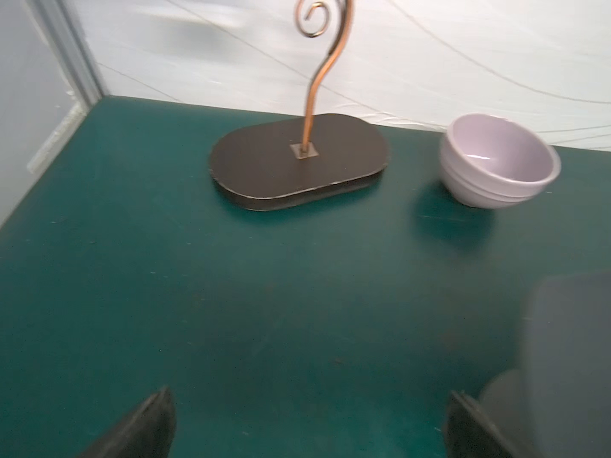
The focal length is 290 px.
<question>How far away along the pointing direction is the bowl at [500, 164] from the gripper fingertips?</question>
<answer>About 28.0 cm along the axis.</answer>
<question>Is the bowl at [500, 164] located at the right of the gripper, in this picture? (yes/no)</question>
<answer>Yes.</answer>
